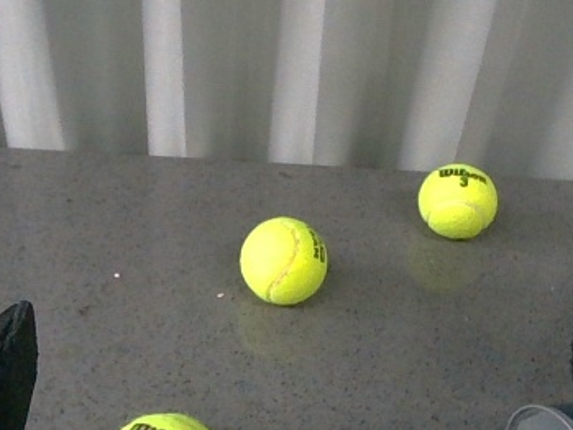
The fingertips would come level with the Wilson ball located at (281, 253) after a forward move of 323 mm.
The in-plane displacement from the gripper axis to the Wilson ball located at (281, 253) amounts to 23 mm to the right and 213 mm down.
